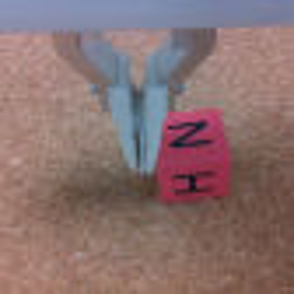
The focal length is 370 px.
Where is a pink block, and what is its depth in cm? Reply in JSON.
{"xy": [190, 162], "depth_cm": 16.8}
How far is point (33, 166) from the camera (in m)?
0.221
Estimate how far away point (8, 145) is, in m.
0.234
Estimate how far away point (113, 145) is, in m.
0.225
